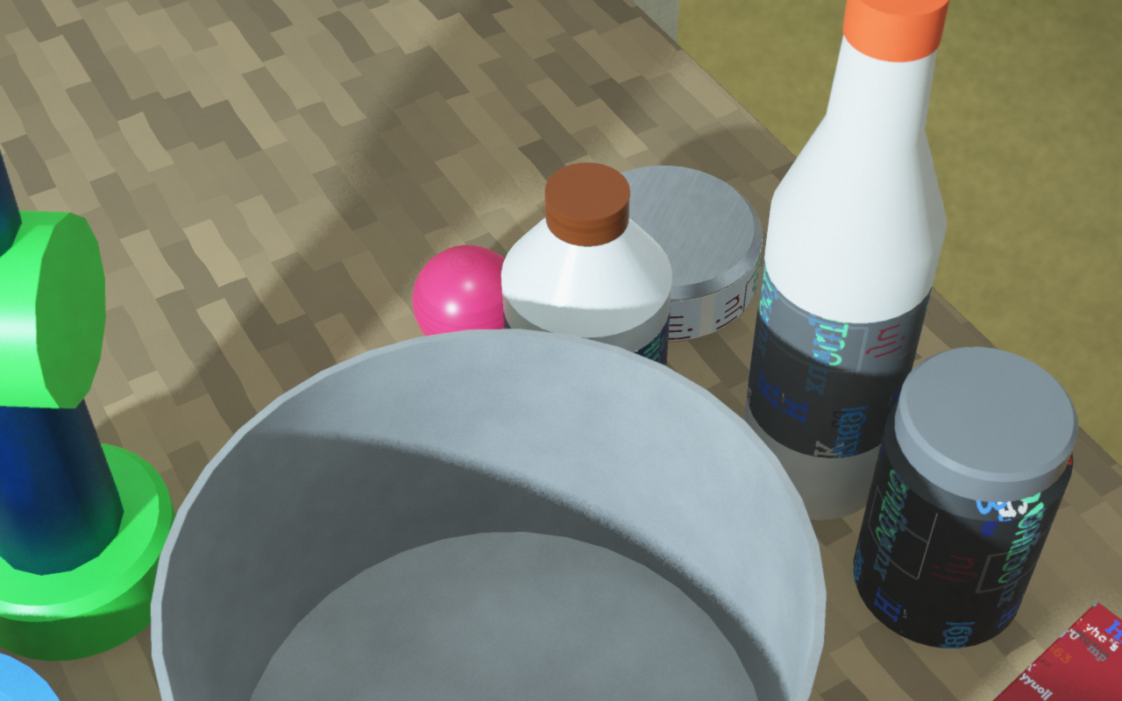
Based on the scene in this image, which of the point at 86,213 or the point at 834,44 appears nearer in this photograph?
the point at 86,213

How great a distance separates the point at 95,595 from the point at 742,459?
0.237 metres

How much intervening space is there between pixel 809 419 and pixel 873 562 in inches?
2.23

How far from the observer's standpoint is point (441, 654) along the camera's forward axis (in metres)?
0.570

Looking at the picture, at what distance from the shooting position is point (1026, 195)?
6.285 feet

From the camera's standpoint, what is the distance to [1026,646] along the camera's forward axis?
1.888 ft

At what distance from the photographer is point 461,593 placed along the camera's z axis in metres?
0.588

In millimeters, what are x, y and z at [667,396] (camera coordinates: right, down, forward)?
(36, 16, 521)

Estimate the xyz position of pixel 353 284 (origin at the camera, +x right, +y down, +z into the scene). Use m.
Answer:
(-0.094, -0.030, 0.704)

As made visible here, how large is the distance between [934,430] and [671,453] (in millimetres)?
90

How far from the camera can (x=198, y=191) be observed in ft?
2.450

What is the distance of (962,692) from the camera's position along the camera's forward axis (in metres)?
0.563

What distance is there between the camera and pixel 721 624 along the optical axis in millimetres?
573

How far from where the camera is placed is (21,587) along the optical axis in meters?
0.554

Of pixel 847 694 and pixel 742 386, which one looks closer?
pixel 847 694

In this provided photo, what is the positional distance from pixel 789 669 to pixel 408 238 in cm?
30.8

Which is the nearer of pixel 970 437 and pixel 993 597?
pixel 970 437

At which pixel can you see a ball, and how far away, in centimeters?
[459,291], 64.0 centimeters
